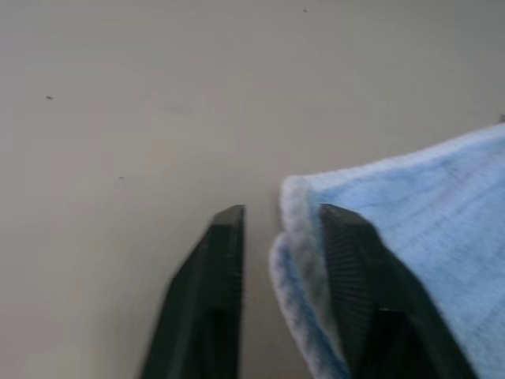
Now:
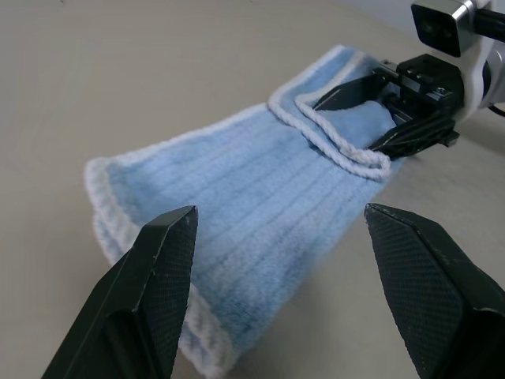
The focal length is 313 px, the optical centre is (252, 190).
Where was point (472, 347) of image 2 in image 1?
on the gripper
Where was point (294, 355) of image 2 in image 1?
out of view
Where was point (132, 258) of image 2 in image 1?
on the gripper
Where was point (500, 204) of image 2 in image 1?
out of view
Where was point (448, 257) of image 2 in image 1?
on the gripper
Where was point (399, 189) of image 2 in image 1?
out of view
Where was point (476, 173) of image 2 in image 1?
out of view
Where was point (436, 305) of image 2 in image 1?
on the gripper
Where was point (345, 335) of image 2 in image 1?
out of view
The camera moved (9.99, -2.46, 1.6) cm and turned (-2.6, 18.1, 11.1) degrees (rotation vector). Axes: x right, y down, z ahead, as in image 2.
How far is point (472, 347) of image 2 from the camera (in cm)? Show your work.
In image 1: it moves with the camera, so can't triangulate
Estimated depth ≈ 5.9 cm
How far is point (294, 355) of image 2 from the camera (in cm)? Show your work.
In image 1: out of view, so can't triangulate
Estimated depth ≈ 12.1 cm
